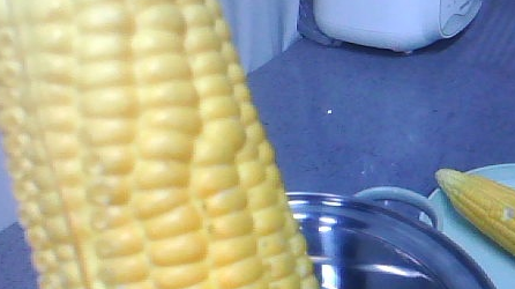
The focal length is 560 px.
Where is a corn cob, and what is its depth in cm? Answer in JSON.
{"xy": [177, 282], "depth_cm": 8.4}
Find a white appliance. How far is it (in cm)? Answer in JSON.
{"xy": [385, 4], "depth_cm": 73.7}
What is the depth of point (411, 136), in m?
0.655
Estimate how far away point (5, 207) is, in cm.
65.4
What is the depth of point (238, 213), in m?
0.087
